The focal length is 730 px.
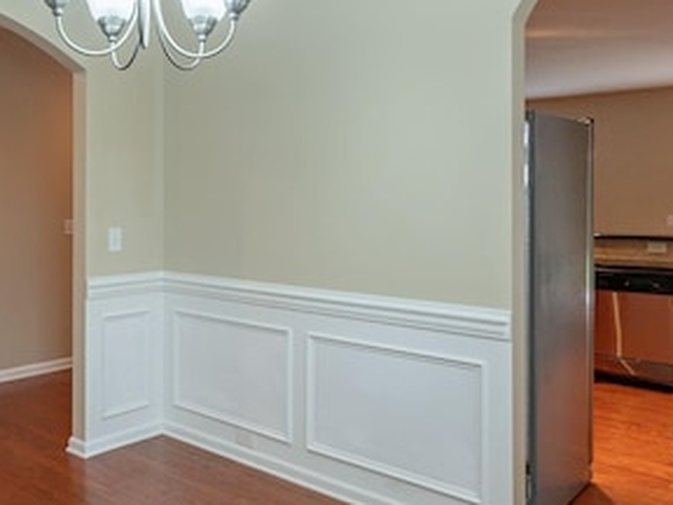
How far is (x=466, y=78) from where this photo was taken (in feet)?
10.00

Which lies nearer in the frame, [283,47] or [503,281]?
[503,281]

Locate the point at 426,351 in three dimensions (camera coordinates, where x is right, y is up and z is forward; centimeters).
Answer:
(35, -42, 322)

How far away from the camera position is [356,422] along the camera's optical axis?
3455 millimetres

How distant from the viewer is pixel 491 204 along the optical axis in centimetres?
302

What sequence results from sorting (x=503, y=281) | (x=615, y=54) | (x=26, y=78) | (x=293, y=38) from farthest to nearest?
1. (x=615, y=54)
2. (x=26, y=78)
3. (x=293, y=38)
4. (x=503, y=281)

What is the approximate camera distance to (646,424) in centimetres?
496

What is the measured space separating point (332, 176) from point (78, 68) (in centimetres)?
153

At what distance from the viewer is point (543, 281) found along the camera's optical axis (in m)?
3.33

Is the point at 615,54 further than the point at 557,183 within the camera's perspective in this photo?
Yes

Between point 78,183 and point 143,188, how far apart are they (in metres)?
0.41

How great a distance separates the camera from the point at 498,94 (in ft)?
9.78

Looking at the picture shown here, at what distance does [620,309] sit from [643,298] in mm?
186

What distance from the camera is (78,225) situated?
3807 millimetres

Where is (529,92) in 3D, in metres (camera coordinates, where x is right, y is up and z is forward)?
(2.25, 1.95, 9.38)

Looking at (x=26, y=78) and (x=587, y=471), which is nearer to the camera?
(x=587, y=471)

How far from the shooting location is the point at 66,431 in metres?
4.23

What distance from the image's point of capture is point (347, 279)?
344 cm

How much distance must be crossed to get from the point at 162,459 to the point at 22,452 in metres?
0.79

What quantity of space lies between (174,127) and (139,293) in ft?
3.23

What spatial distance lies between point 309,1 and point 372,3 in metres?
0.37

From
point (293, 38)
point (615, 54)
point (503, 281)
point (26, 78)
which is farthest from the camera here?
point (615, 54)

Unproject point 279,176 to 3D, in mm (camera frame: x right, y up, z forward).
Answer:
(-301, 381, 3649)
